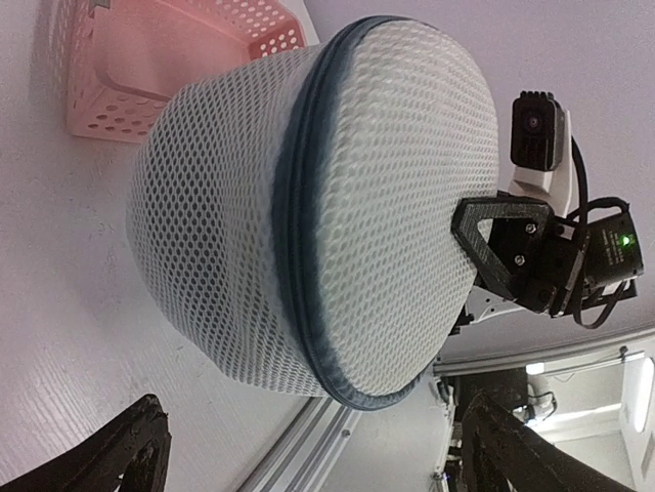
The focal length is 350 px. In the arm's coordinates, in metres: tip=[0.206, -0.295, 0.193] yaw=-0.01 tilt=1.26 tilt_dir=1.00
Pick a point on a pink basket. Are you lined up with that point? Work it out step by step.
Pink basket: pixel (139, 50)
Going straight down, the gripper lands at: (75, 389)
Offset right in the image ≈ -0.049 m (measured in the arm's xy plane; from this camera angle, the point appears right of the landing spot)
Offset up in the image ≈ 0.296 m
Image right, in the arm's axes = (cos(yaw), sin(yaw)) = (cos(-0.01), sin(-0.01)) = (1.000, -0.010)
Image up, in the arm's axes = (-sin(yaw), cos(yaw)) = (0.010, 1.000)
Move = offset right * image right + offset up * image up = -0.049 * (1.000, -0.010) + 0.296 * (0.010, 1.000) = (-0.046, 0.296) m
Goal = tip + move = (0.206, -0.295) + (-0.046, 0.296) = (0.160, 0.001) m
Distance to move = sqrt((-0.046)^2 + 0.296^2) = 0.300 m
Lined up (within 0.02 m)? 0.300 >= 0.02, so no
